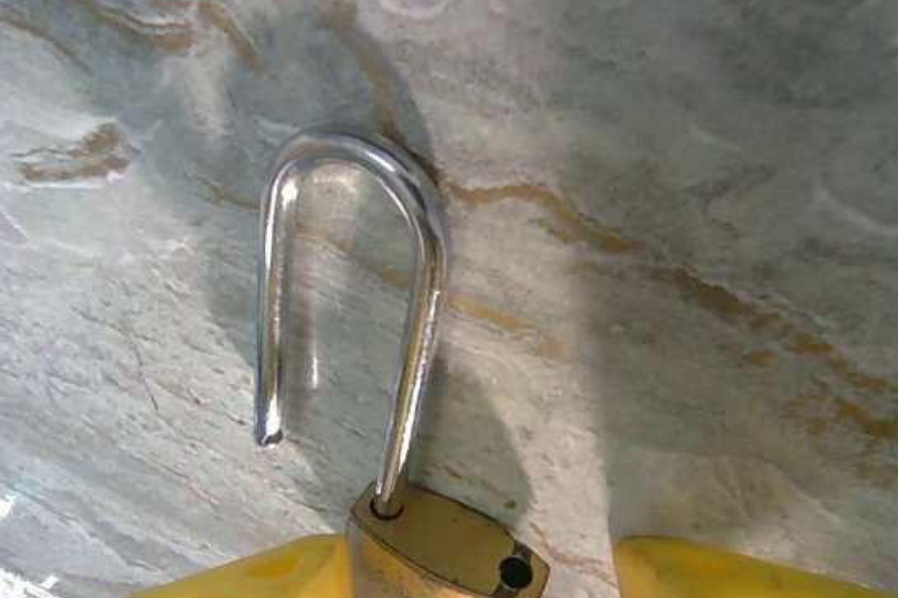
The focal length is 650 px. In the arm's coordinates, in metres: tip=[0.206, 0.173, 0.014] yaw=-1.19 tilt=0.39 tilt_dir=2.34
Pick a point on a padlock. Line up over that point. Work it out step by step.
Padlock: pixel (449, 588)
Going straight down, the gripper lands at: (497, 562)
Error right in the picture ≈ -0.005 m
Error up in the picture ≈ 0.001 m
Picture right, in the arm's axes = (cos(yaw), sin(yaw)) = (cos(-1.19), sin(-1.19)) = (0.372, -0.928)
Picture up, in the arm's axes = (-sin(yaw), cos(yaw)) = (0.928, 0.372)
Move = error right × picture right + error up × picture up = -0.005 × (0.372, -0.928) + 0.001 × (0.928, 0.372) = (-0.001, 0.005) m
Goal = tip + move = (0.206, 0.173) + (-0.001, 0.005) = (0.205, 0.178) m
Distance to move = √((-0.001)² + 0.005²) = 0.005 m
Already lined up (within 0.02 m)? 0.005 < 0.02, so yes
